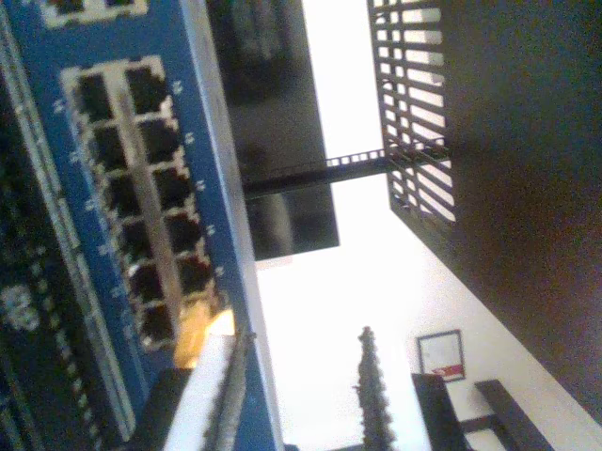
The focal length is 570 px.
the depth at the blue switch located at (142, 207) (inches)? Roughly is fine.
about 6 in
Not the pixel distance, the real one: how far is the point at (389, 147) from the blue switch located at (142, 207) (inches)? Roughly is fine.
about 17 in
Let me know whether the point at (160, 215) is farther from the camera than 4.2 in. Write 1 for yes and 0 for no.
1
What is the distance between the camera and the point at (389, 147) (inches)? Roughly is fine.
about 22 in
I need the actual distance from the point at (127, 95) to the point at (36, 254), not the on-screen one. Give it in inches. Roughly is fine.
about 2 in
